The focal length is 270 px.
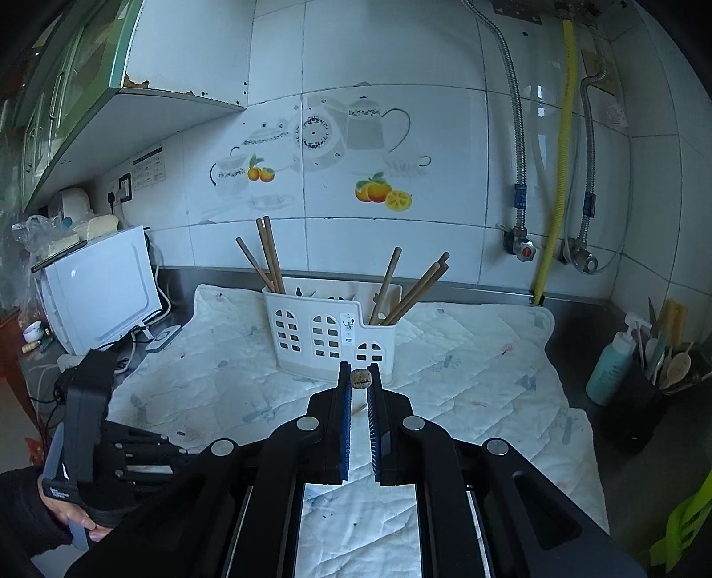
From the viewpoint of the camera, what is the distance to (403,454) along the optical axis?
0.072 metres

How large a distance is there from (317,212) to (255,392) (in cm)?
33.2

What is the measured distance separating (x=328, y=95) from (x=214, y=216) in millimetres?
359

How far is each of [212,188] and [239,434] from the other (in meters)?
0.502

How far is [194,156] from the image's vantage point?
488 millimetres

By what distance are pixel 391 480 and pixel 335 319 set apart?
298mm

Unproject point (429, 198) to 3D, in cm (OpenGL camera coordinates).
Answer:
(12.7, 17.8, -43.0)

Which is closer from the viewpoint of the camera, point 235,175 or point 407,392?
point 407,392

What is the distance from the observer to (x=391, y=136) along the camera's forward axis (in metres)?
0.399

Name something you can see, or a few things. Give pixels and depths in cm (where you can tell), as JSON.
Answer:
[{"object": "yellow hose", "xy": [561, 178], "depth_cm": 31.0}, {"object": "white appliance", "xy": [100, 289]}, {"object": "teal bottle", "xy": [610, 366]}]

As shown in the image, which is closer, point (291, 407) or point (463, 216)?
point (291, 407)

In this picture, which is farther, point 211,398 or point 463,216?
point 463,216

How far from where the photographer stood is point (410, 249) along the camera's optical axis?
0.477m

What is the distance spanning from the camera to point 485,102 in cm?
33.0

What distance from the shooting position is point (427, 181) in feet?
1.374

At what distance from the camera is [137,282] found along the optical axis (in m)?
0.522

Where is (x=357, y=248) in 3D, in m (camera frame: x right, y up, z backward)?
(0.004, 0.101, -0.500)

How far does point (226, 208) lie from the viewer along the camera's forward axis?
1.732 feet
